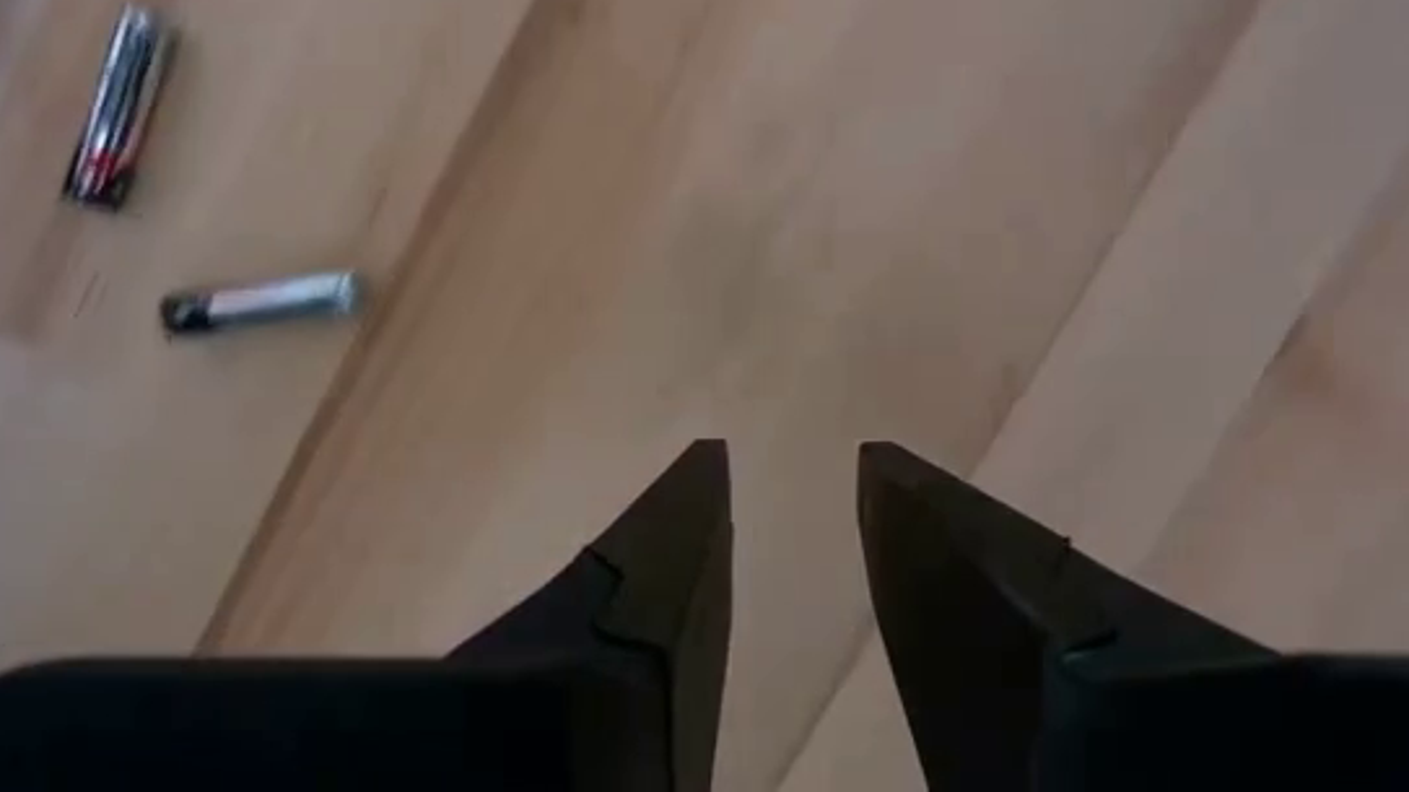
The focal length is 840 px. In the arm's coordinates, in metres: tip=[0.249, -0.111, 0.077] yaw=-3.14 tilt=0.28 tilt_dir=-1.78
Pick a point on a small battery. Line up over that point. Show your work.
Small battery: at (144, 37)
Spot straight below the gripper: (741, 389)
Error right in the picture ≈ -0.126 m
Error up in the picture ≈ 0.076 m
Picture right, in the arm's axes = (cos(yaw), sin(yaw)) = (cos(-3.14), sin(-3.14)) = (-1.000, -0.002)
Picture up, in the arm's axes = (-sin(yaw), cos(yaw)) = (0.002, -1.000)
Move = error right · picture right + error up · picture up = -0.126 · (-1.000, -0.002) + 0.076 · (0.002, -1.000) = (0.126, -0.076) m
New position = tip + move = (0.249, -0.111) + (0.126, -0.076) = (0.375, -0.187) m
Distance to move = √(0.126² + (-0.076)²) = 0.147 m
Already lined up (within 0.02 m)? 0.147 ≥ 0.02, so no
